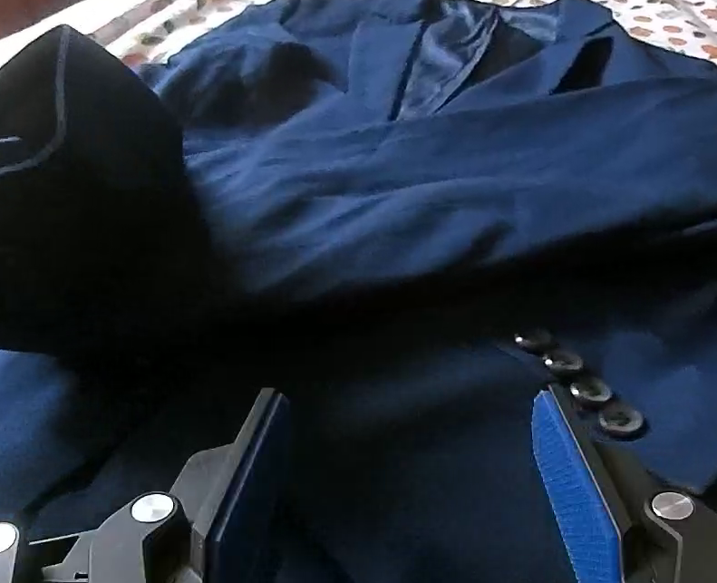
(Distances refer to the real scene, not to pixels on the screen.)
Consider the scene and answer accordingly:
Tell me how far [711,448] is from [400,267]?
0.391 ft

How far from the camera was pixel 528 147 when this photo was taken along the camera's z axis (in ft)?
0.910

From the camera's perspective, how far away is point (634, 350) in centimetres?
17.8

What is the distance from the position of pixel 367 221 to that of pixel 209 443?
10.0 centimetres

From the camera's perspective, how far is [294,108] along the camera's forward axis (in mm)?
357

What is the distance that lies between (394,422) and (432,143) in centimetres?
16.5

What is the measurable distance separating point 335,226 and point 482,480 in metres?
0.112

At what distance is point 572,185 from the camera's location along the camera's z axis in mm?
221

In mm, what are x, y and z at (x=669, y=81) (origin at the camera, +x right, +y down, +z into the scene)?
(198, -134, 299)

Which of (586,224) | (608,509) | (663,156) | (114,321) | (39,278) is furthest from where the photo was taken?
(663,156)

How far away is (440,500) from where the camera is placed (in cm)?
14.1

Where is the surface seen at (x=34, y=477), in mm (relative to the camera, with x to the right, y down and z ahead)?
(-108, 62, 154)

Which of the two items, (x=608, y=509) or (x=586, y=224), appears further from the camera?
(x=586, y=224)

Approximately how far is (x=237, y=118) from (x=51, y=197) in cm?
21.1

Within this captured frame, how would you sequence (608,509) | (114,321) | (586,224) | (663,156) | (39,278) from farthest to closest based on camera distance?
(663,156) > (586,224) > (114,321) > (39,278) > (608,509)

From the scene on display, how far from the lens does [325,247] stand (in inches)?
7.97

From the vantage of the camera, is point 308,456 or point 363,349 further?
point 363,349

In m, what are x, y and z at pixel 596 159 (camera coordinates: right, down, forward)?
(0.125, -0.069, 0.268)

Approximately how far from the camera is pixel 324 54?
0.421m

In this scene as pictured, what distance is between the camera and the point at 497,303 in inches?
7.76

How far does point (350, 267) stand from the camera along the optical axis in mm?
195

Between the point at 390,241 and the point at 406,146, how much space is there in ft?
0.317

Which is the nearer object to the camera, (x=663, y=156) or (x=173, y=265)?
(x=173, y=265)
